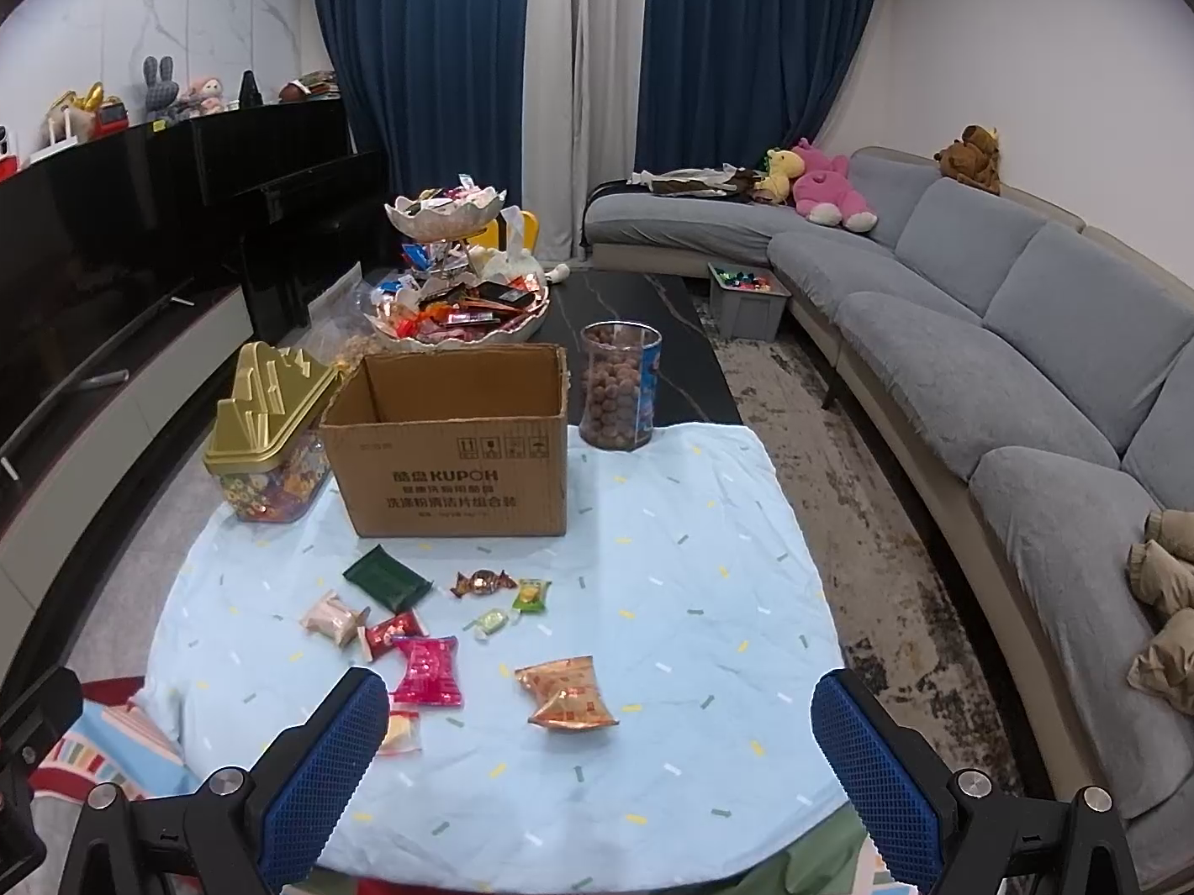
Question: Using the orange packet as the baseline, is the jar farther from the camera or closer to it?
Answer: farther

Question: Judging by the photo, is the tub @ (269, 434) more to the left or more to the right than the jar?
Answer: left

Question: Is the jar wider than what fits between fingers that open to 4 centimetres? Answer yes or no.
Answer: yes

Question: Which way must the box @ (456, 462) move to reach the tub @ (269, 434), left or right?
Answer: left

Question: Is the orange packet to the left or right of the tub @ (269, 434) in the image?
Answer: right

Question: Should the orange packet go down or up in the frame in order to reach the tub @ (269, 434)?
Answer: up

